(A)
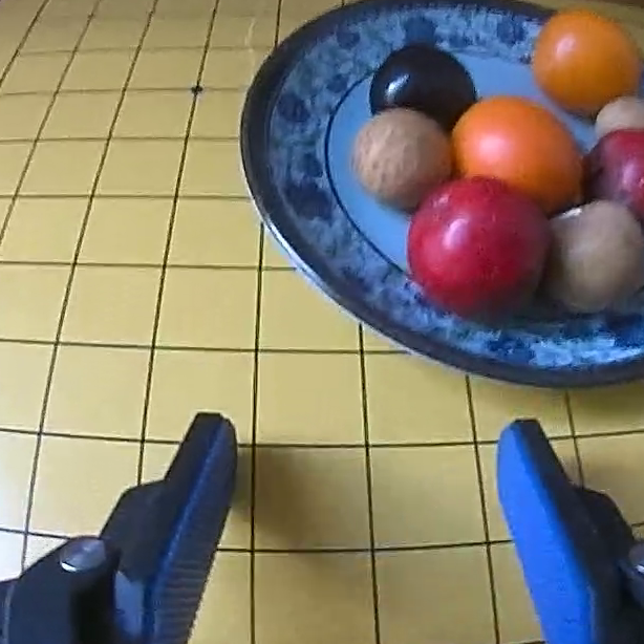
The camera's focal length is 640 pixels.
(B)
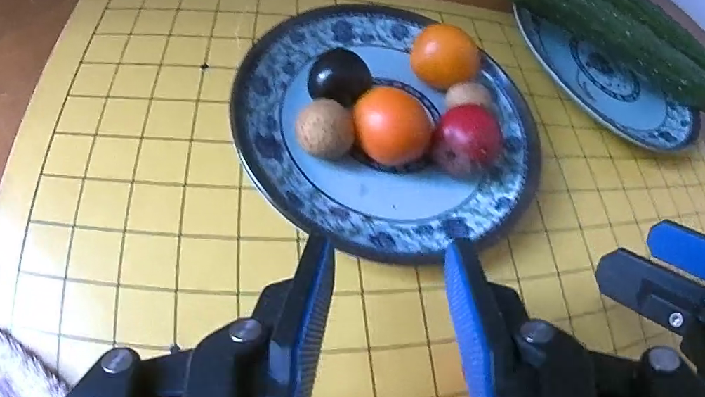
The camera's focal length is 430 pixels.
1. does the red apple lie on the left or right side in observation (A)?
right
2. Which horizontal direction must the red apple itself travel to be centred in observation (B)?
left
